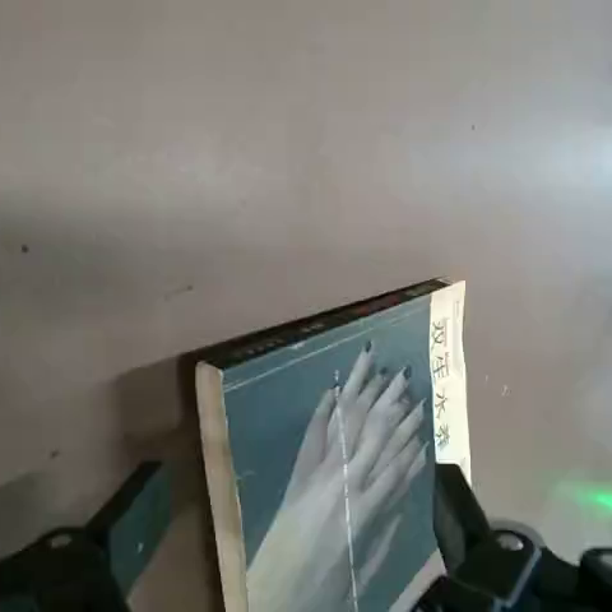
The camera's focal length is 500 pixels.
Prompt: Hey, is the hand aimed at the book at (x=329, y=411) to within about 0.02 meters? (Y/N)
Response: Y.

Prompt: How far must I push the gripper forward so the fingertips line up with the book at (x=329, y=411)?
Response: 0.060 meters.

